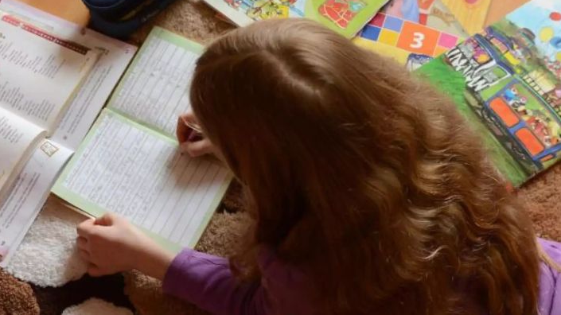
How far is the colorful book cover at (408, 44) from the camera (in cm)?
88.1
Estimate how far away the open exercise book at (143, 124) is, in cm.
85.2
